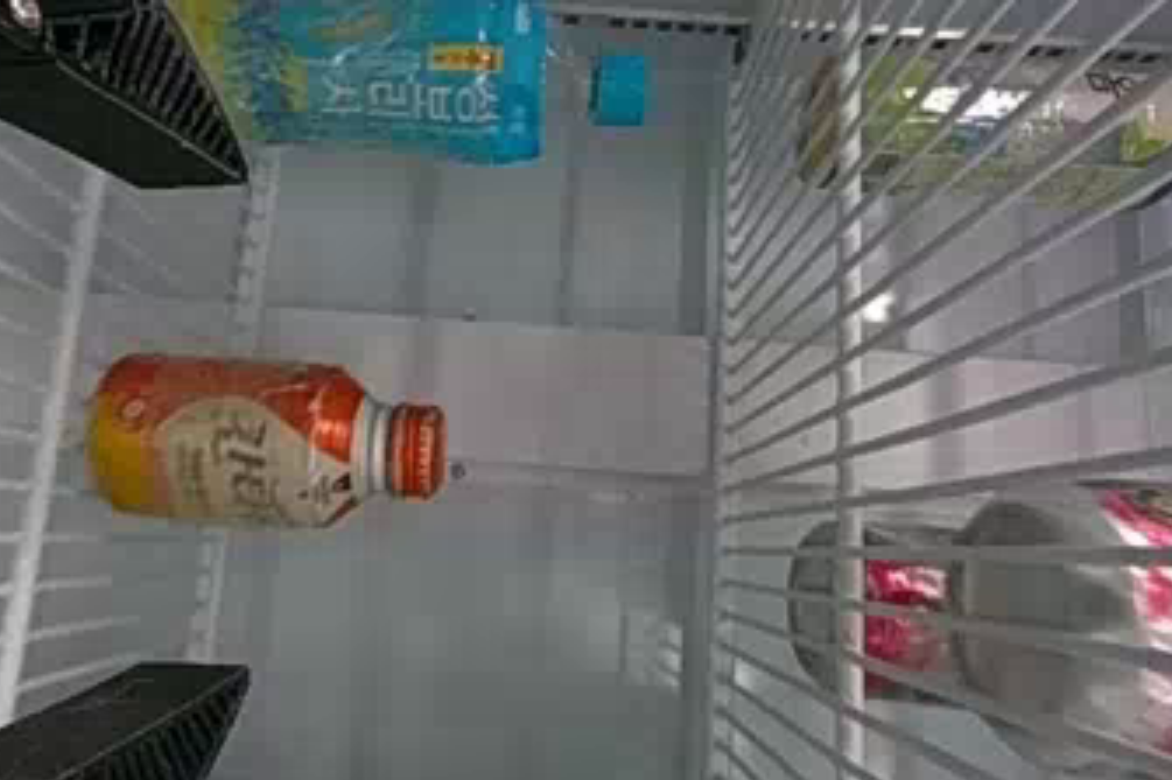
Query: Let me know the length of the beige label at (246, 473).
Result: 6.7 cm.
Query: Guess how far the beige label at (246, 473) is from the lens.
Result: 28.0 cm.
